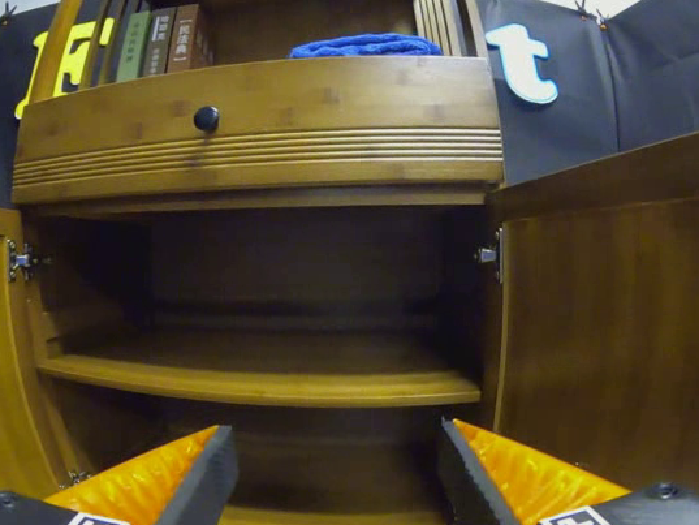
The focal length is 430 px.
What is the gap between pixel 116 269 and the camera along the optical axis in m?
0.588

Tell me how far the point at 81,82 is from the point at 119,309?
0.408 meters

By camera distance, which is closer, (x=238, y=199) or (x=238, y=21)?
(x=238, y=199)

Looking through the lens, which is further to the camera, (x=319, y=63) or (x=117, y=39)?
(x=117, y=39)

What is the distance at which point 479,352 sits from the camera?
420 millimetres

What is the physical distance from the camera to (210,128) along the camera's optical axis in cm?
35.3

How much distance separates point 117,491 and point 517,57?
4.058 ft

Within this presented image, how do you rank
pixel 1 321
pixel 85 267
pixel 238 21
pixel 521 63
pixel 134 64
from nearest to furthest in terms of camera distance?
pixel 1 321 < pixel 85 267 < pixel 134 64 < pixel 238 21 < pixel 521 63

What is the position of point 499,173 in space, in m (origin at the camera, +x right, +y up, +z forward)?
(0.141, 0.092, 0.365)

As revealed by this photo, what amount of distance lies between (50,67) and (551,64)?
47.44 inches

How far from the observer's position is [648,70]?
833 mm

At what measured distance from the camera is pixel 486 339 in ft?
1.302

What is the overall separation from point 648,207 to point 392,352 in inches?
16.69

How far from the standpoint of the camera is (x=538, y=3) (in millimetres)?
992

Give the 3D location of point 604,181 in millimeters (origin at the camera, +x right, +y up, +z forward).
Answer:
(155, 53, 215)

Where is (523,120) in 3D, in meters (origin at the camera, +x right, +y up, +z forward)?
(0.460, 0.413, 0.964)

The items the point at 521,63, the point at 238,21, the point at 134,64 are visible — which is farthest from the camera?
the point at 521,63

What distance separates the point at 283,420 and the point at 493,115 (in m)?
0.677

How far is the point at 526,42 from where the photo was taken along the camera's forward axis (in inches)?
37.81

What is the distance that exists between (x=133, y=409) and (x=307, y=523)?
1.173 ft

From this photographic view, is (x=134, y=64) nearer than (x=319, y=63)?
No

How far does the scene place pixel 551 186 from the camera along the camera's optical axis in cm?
27.3

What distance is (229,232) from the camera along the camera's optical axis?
70.7 cm
